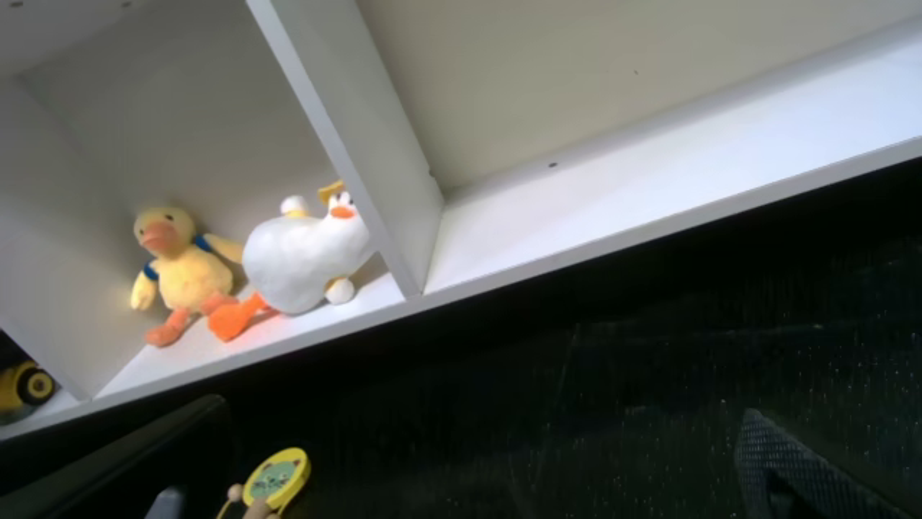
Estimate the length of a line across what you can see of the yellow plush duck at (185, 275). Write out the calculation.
True size ≈ 11.4 cm
Endpoints: (182, 333), (189, 215)
Size in pixels = sqrt((189 - 182)^2 + (333 - 215)^2) = 118 px
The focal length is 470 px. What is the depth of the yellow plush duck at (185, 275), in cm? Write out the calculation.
Distance from the camera = focal length * true size / size in pixels = 470 * 11.4 / 118 = 45.4 cm
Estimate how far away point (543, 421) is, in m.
0.306
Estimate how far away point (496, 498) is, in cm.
27.5
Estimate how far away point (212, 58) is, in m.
0.402
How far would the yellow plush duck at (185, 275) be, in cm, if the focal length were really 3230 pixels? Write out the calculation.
Distance from the camera = focal length * true size / size in pixels = 3230 * 11.4 / 118 = 312.1 cm
